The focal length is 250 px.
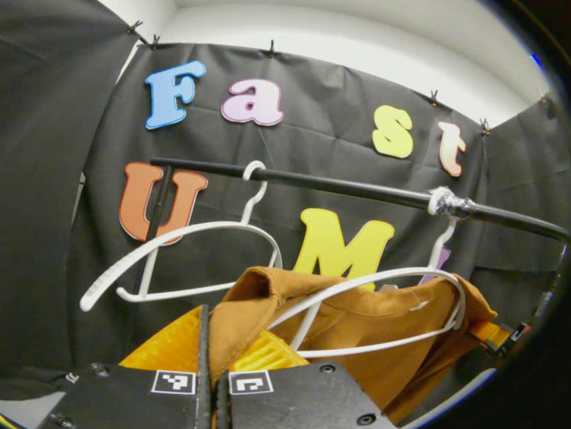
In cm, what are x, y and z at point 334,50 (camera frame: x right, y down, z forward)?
(39.5, -109.5, 115.2)

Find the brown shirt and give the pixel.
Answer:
[374, 332]

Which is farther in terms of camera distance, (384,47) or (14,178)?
(384,47)

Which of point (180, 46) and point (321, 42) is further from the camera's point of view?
point (321, 42)

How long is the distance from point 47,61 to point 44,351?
1.306 metres

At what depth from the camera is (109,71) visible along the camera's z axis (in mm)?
603

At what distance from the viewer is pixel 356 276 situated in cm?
73.3

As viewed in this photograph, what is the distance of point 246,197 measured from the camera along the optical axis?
2.422 ft

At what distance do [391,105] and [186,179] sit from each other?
853 mm

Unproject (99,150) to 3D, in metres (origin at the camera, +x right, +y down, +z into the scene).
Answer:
(-0.663, -0.266, 0.663)

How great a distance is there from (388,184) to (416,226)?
0.635 ft

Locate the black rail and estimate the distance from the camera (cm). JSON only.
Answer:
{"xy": [337, 186], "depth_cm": 26.1}

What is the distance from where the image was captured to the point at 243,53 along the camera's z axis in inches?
31.73

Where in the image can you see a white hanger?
(374, 303)

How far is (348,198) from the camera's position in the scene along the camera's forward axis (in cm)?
76.1

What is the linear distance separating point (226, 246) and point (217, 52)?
90.2cm

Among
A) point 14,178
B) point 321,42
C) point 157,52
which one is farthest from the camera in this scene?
point 321,42

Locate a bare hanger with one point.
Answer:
(186,256)

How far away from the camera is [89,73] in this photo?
51.8 cm

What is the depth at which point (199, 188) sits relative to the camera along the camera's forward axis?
72.4 cm

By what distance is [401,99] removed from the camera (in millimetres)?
831
